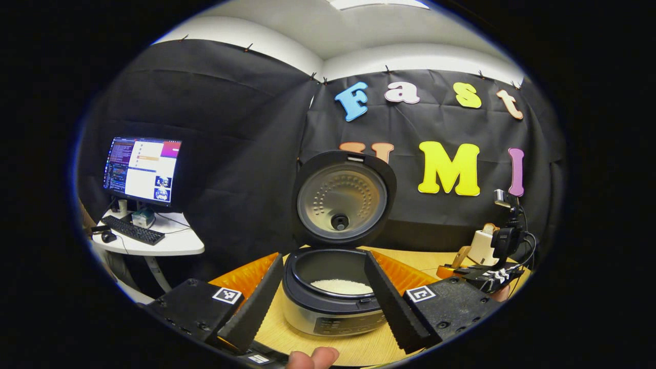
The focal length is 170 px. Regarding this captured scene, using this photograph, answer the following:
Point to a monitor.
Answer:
(142, 170)

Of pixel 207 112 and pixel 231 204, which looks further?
pixel 231 204

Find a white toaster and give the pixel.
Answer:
[483, 247]

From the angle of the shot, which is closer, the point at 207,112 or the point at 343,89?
the point at 207,112

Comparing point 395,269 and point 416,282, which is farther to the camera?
point 395,269

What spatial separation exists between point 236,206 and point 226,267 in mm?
455

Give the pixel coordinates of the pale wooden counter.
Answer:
(359, 348)

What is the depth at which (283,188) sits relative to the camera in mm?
981

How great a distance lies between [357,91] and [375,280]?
116.3 cm

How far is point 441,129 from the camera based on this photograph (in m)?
0.625

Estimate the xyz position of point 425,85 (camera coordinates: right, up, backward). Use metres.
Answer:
(0.595, 0.692, -0.667)

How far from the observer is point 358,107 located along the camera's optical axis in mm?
907

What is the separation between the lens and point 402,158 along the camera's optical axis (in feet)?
2.429

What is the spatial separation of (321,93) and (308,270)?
1311mm

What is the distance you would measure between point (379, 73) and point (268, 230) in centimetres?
142.8

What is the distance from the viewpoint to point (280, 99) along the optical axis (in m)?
0.901

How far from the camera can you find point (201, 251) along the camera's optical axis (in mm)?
367

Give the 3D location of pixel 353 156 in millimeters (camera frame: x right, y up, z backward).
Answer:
(46, 59, -274)

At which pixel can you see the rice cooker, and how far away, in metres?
[335, 297], 0.167 metres

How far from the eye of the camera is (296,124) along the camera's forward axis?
102.8 cm

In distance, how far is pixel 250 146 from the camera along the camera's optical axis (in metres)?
0.838
